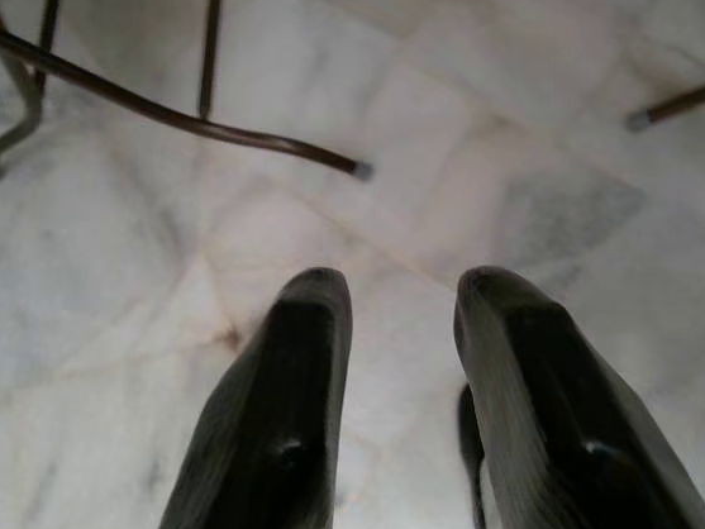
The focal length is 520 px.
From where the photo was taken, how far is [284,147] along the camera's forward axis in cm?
69.2

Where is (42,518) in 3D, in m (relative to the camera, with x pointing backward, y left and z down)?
(-0.768, 0.452, 0.370)

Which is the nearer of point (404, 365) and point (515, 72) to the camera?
point (404, 365)

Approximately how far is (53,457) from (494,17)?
3.186 feet

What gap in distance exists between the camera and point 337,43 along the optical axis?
831mm

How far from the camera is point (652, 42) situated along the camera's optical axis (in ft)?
2.618

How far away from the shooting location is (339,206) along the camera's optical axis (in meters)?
0.764

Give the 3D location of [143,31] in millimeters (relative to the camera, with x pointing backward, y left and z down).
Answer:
(-889, 366, -410)

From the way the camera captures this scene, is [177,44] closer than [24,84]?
No

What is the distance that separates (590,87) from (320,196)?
46.2 centimetres

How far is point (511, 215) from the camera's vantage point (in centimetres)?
71.8

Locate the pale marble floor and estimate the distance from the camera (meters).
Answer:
(465,99), 0.791 meters

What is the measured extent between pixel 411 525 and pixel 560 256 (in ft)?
1.316

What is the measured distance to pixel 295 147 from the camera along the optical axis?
0.696 meters

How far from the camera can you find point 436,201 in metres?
0.740

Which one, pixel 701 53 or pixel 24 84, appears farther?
pixel 701 53

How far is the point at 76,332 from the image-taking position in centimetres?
82.1

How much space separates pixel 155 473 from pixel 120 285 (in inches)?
11.39
